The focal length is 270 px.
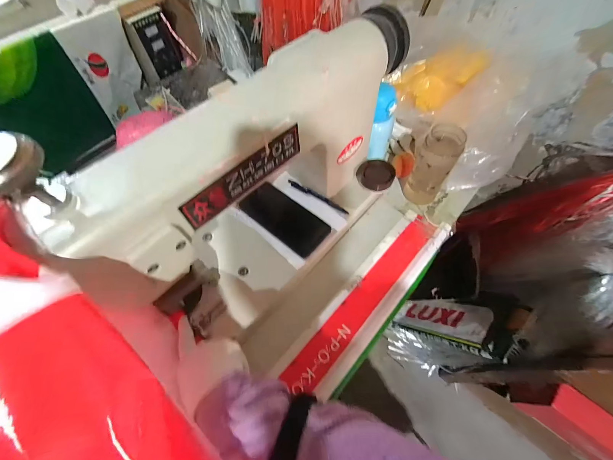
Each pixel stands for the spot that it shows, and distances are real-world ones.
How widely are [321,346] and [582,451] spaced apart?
745mm

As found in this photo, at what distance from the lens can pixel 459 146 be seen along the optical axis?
1.471 ft

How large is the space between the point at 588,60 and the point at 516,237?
44.6 centimetres

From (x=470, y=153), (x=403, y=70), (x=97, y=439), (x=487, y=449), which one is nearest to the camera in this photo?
(x=97, y=439)

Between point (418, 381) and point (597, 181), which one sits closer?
point (597, 181)

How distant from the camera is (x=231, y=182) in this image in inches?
11.52

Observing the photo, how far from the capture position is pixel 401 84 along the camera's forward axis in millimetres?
546

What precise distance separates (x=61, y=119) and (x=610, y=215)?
1824mm

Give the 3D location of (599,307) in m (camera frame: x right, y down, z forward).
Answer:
(0.527, 0.140, 0.482)

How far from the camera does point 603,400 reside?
47.2 cm

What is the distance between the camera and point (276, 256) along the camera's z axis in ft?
1.49

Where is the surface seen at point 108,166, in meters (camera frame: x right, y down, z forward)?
(-0.183, -0.059, 0.247)

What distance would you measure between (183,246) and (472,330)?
83.3 centimetres

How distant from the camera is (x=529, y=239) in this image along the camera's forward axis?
2.448 feet

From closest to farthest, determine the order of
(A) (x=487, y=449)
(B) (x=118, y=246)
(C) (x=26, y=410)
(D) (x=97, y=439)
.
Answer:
(C) (x=26, y=410)
(D) (x=97, y=439)
(B) (x=118, y=246)
(A) (x=487, y=449)

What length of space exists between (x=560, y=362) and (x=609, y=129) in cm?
53.9

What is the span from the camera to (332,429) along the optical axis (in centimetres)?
23.6

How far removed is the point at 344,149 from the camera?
44.0cm

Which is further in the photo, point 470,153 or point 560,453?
point 560,453

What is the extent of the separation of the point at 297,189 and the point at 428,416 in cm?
95.9

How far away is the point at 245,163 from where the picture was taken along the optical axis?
0.29 meters

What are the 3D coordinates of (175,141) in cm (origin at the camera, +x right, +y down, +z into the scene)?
(-12.5, -8.4, 25.4)

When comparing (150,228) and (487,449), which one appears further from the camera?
(487,449)
